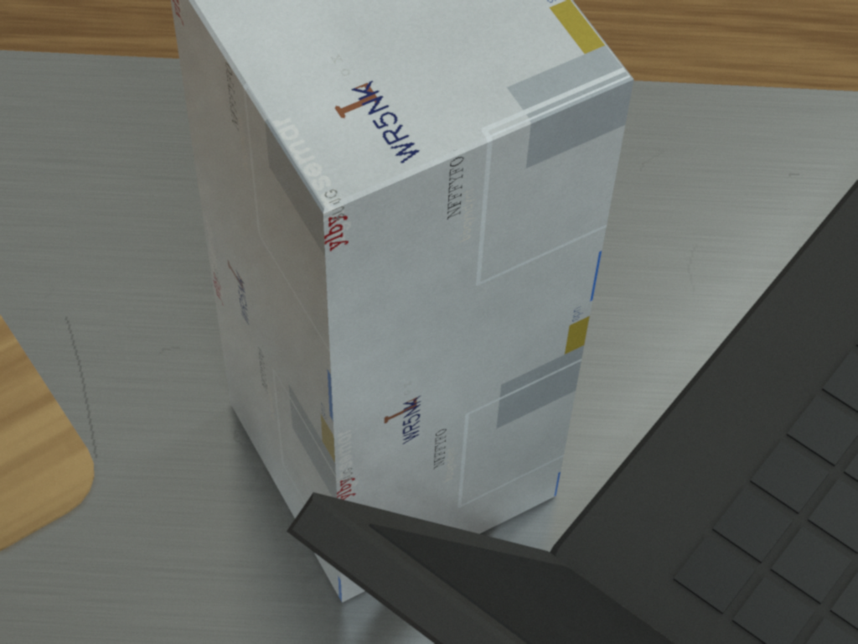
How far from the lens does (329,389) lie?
394 mm

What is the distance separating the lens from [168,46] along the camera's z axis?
5.092 feet

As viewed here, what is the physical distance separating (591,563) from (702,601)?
3.1 centimetres

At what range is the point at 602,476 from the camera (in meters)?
0.517

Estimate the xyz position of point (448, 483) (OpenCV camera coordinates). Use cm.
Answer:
(0.5, 4.2, 46.6)

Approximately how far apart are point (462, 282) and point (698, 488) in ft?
0.482

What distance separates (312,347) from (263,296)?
31mm

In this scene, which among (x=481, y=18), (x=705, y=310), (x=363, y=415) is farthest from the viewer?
(x=705, y=310)

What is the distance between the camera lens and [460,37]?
0.358 meters

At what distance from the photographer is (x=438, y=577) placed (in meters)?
0.302

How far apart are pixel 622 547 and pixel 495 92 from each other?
18.1 centimetres

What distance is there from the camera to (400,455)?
1.436ft

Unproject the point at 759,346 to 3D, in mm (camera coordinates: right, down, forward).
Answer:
(97, 7, 527)

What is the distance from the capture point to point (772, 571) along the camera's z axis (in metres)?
0.489

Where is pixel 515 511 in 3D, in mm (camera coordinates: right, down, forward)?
(24, 53, 506)

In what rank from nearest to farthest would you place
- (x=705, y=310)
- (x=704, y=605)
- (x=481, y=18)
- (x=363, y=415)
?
(x=481, y=18)
(x=363, y=415)
(x=704, y=605)
(x=705, y=310)

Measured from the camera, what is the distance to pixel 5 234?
0.556 metres

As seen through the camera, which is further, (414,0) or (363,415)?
(363,415)

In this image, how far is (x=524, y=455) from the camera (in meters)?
0.477

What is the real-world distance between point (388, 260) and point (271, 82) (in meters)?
0.042

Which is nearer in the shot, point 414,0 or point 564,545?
point 414,0

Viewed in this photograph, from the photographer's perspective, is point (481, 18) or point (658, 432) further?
point (658, 432)

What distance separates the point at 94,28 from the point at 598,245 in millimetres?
1226
